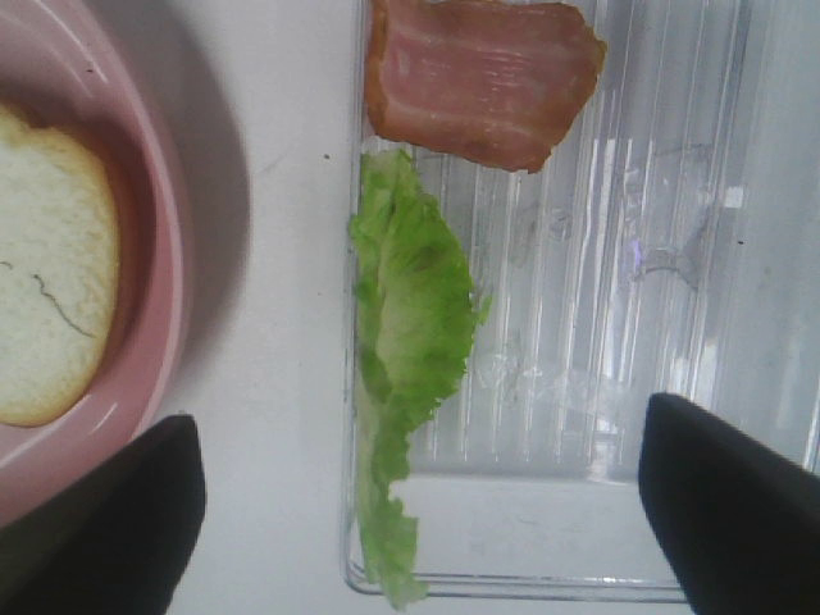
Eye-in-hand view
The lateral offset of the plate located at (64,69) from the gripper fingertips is 98 mm left.
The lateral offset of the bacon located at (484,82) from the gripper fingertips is 25 mm right.
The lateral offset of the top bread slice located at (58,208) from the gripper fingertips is 97 mm left.
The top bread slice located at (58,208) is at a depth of 182 mm.
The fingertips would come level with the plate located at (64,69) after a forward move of 98 mm.
